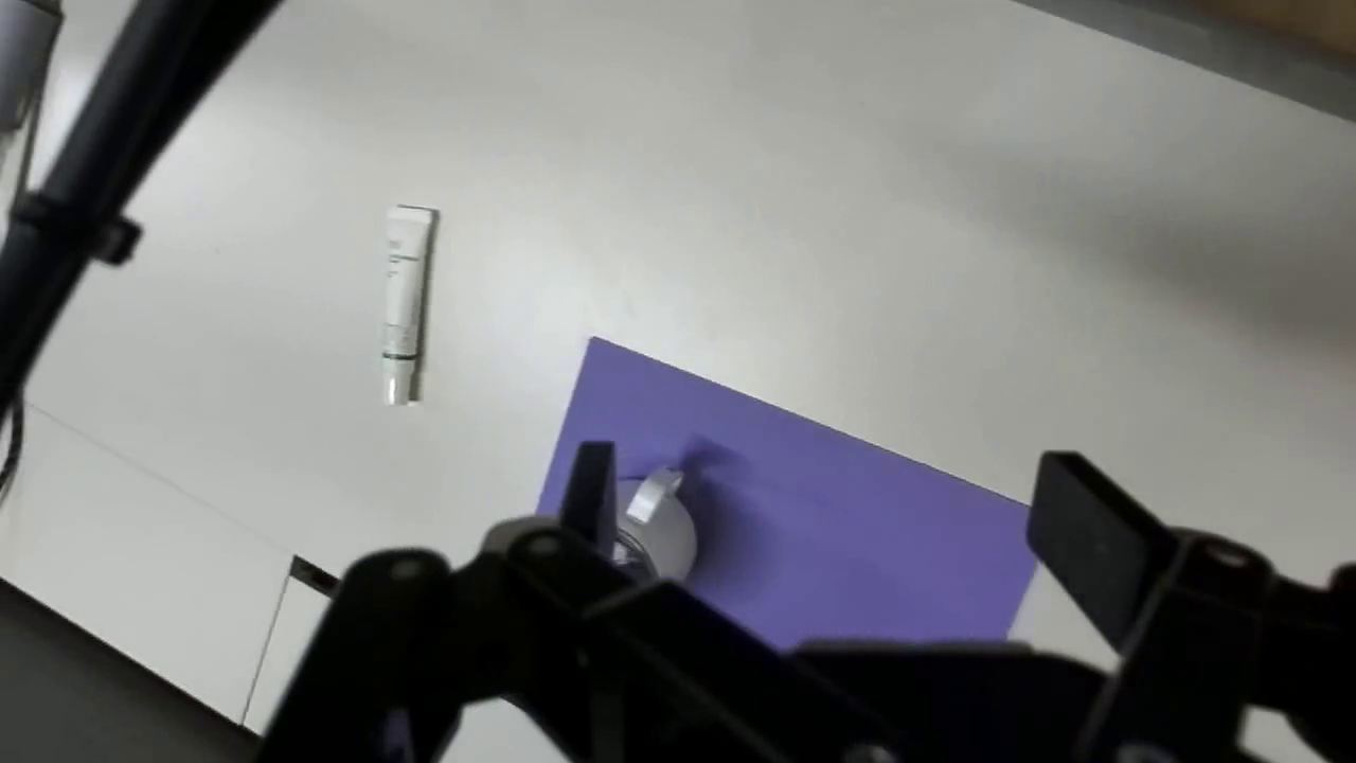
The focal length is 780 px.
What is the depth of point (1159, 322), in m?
0.459
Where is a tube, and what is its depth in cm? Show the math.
Position in the image: (407, 218)
Opposite edges: (388, 404), (412, 207)
Apparent size = √((412 − 388)² + (404 − 207)²) = 198 px
Physical size ≈ 14.6 cm
Depth = focal length × physical size ÷ apparent size = 780 × 14.6 ÷ 198 = 57.5 cm
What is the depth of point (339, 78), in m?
0.563
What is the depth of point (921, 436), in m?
0.501
